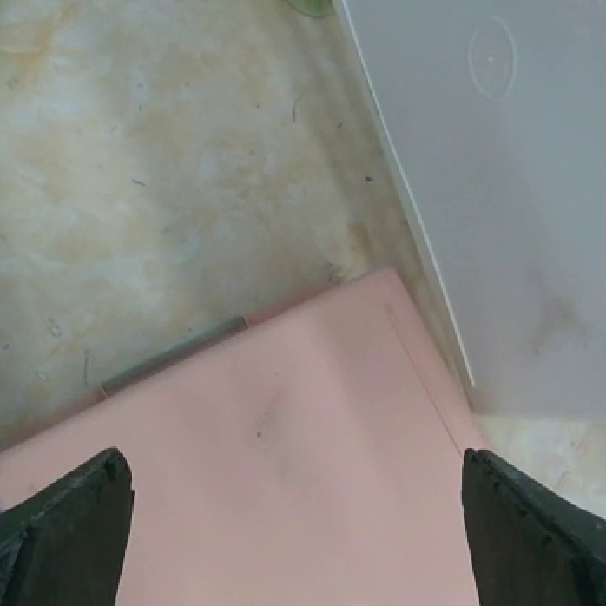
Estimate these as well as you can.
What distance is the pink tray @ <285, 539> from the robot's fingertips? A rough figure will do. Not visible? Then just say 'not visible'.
0.13 m.
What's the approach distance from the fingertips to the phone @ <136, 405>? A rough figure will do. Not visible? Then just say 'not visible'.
not visible
